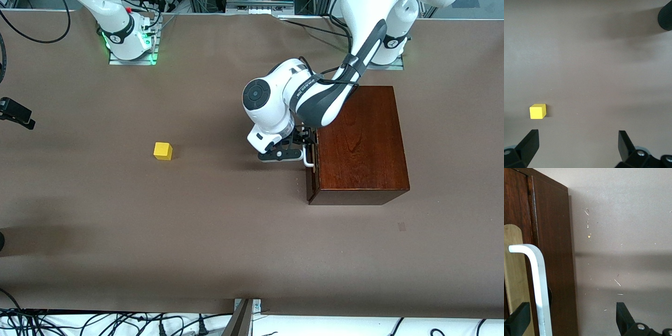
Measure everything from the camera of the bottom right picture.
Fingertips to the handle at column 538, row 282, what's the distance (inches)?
2.0
